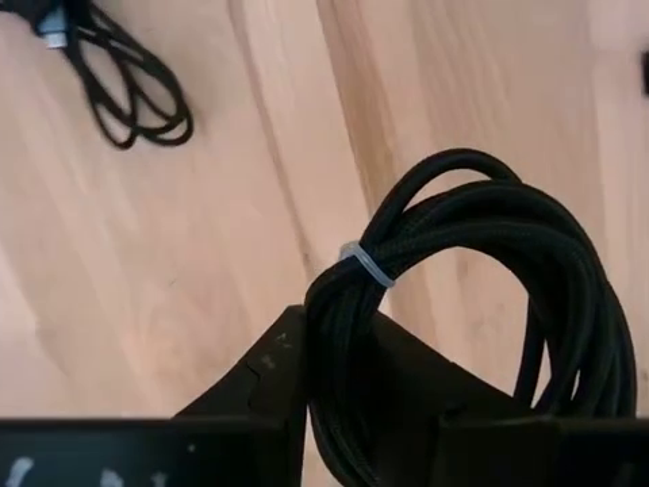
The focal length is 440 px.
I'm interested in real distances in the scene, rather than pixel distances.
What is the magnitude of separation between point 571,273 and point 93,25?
0.231 meters

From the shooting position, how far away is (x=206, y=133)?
0.815 feet

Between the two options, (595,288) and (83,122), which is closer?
(595,288)

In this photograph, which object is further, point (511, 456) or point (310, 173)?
point (310, 173)

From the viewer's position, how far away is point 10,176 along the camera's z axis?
0.827 ft

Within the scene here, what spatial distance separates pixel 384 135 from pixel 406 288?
0.096 m

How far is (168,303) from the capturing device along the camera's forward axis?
10.99 inches

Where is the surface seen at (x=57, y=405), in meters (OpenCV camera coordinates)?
(-0.192, 0.116, 0.300)

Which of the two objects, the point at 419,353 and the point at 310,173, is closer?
the point at 419,353

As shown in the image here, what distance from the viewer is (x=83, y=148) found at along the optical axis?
9.79 inches

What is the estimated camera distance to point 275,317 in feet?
0.932

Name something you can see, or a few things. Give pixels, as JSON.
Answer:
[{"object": "coiled black cable", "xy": [477, 290]}]

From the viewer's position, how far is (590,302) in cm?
9.6

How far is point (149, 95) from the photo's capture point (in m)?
0.237

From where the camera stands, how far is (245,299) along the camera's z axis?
11.01 inches

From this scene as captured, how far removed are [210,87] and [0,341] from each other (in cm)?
22.6

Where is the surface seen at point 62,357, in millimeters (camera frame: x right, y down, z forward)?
(-181, 79, 289)

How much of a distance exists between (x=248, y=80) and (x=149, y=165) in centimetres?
7.6
